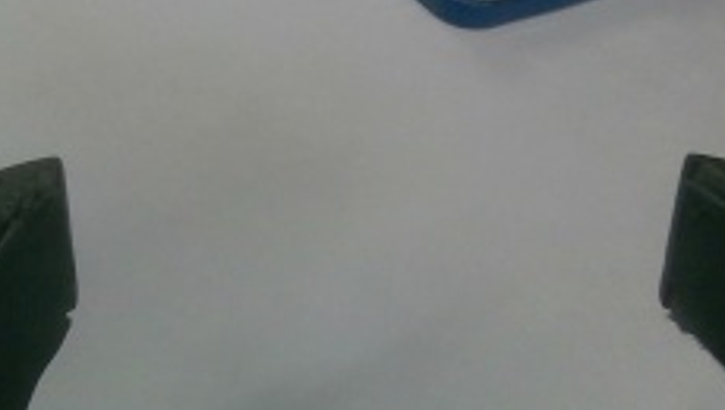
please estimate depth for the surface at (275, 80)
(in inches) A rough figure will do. Around 9in.
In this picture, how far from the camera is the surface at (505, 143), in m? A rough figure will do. 0.22m, roughly.
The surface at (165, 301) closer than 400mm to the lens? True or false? True.
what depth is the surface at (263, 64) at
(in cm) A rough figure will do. Approximately 22cm.
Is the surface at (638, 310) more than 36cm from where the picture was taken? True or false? False.
